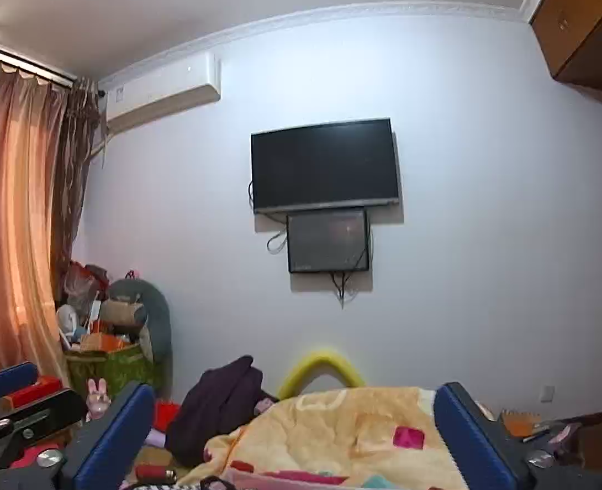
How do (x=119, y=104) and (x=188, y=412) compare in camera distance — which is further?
(x=119, y=104)

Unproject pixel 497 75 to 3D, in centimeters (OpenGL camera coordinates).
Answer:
(110.7, 100.4, -153.8)

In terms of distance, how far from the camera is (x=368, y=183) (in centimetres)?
161.3

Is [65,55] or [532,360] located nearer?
[532,360]

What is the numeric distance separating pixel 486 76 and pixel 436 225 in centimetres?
95.3

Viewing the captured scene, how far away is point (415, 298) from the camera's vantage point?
1.605m

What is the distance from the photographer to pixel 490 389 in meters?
1.480

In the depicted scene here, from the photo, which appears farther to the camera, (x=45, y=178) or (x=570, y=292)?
(x=45, y=178)

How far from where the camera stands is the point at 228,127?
1.877 m

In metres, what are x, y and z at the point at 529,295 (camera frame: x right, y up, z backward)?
(1.179, -0.217, -1.462)

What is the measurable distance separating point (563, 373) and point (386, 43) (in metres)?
2.093

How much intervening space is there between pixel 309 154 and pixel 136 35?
1412 mm

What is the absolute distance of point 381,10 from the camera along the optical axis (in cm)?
169.1

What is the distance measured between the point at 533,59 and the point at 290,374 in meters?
2.361

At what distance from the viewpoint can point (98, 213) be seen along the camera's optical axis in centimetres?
207.8

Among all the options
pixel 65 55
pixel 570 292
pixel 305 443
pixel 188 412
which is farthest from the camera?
pixel 65 55

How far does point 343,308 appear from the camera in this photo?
168.4 cm

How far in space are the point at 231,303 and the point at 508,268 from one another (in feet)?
4.878

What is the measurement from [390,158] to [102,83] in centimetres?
219.3

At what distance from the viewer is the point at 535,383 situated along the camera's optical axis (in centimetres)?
141.8

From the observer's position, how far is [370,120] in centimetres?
162.2

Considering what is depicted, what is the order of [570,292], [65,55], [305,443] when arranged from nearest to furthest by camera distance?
[305,443], [570,292], [65,55]

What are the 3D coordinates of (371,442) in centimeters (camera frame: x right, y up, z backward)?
(18.6, -49.3, -75.1)
